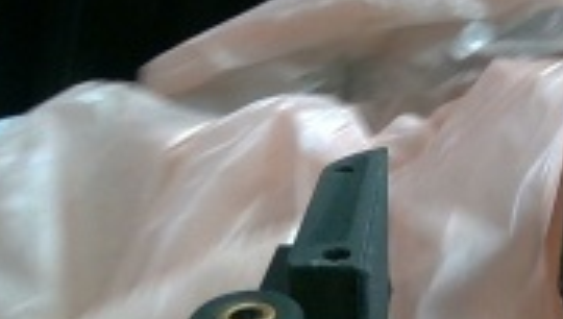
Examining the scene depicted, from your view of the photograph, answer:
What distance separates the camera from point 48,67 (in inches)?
64.00

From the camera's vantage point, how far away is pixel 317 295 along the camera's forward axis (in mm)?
77

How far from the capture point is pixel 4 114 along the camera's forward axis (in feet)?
5.538

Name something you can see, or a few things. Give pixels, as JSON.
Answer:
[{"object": "pink bag", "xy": [226, 251]}]

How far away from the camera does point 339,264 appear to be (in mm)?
77

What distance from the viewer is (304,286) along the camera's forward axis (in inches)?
3.05
